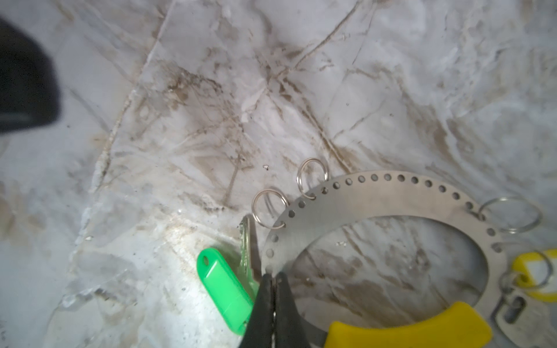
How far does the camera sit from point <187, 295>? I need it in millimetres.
Somewhere near 119 millimetres.
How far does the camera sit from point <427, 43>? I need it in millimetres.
Somewhere near 138 millimetres.
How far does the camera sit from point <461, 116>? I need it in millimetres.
Somewhere near 126 millimetres.
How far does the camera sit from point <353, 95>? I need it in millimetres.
Somewhere near 135 millimetres.
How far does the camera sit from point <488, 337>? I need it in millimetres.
Somewhere near 93 millimetres.
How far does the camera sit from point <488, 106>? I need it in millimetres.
Somewhere near 126 millimetres.
